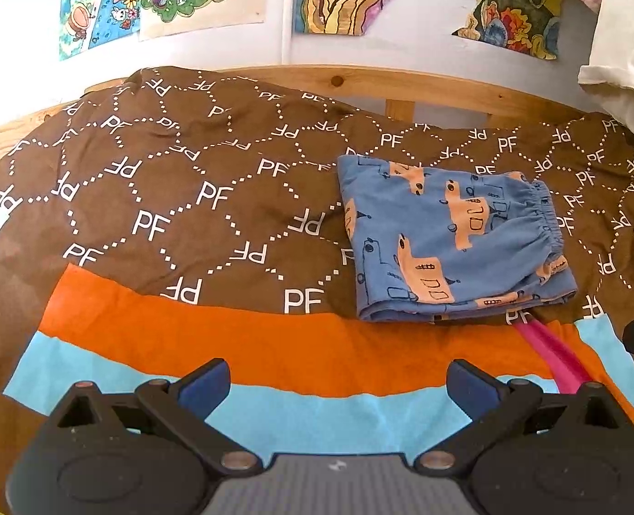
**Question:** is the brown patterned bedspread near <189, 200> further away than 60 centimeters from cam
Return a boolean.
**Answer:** false

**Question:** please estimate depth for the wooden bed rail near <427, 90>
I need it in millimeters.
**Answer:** 512 millimeters

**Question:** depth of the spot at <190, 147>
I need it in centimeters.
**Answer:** 35.8 centimeters

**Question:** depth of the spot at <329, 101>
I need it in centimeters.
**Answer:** 49.3 centimeters

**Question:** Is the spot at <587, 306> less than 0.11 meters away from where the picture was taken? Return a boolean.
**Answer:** false

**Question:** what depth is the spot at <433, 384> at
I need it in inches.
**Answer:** 8.7 inches

